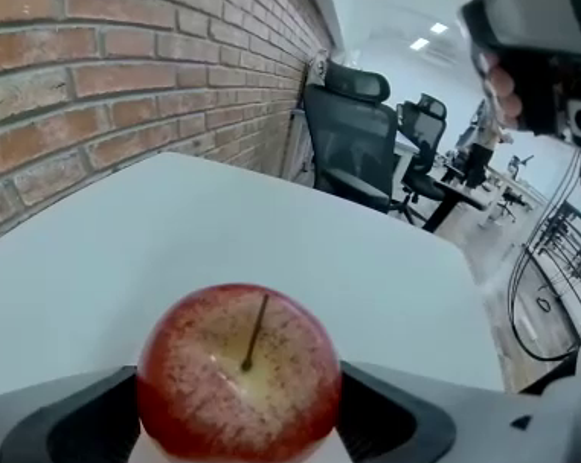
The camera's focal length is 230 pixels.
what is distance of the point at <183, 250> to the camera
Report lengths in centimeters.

21.7

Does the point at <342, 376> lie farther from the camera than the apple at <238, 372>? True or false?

True

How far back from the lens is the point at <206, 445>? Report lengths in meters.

0.052

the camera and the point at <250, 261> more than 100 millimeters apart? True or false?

True

